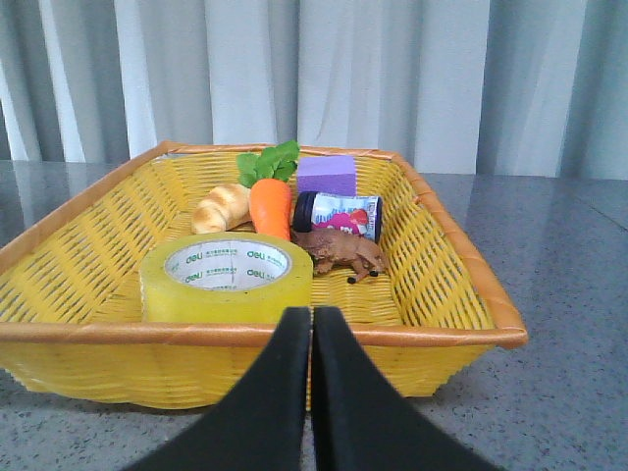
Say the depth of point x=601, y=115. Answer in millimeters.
It's roughly 711 mm from the lens.
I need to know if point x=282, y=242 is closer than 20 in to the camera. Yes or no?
yes
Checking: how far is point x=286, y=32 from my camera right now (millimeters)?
That's 693 mm.
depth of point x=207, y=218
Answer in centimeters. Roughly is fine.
Around 44 cm.
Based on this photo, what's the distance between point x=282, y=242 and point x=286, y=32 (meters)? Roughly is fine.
Roughly 0.45 m in a straight line.
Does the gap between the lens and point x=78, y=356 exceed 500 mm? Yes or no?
no
